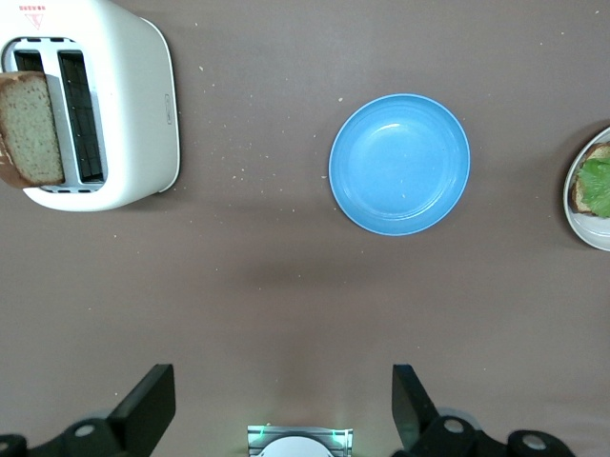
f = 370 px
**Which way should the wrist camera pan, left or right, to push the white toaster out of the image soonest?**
Right.

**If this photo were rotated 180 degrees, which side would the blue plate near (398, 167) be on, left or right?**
Left.

